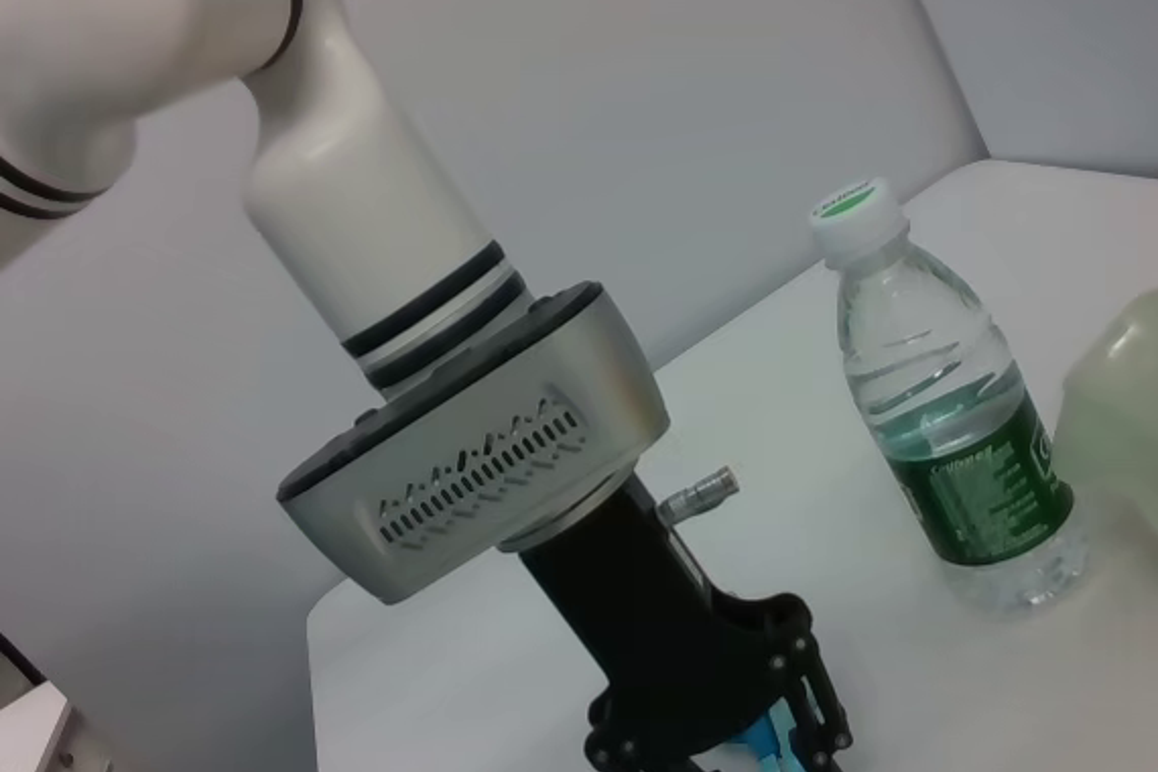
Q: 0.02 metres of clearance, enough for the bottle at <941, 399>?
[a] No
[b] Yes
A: [a]
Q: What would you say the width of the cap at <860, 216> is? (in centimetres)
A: 3.0 centimetres
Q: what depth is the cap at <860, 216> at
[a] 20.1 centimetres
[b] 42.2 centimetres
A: [b]
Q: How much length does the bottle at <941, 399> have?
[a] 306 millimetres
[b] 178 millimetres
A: [b]
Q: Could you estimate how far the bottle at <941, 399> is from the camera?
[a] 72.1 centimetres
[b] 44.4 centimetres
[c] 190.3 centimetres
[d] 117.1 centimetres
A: [b]
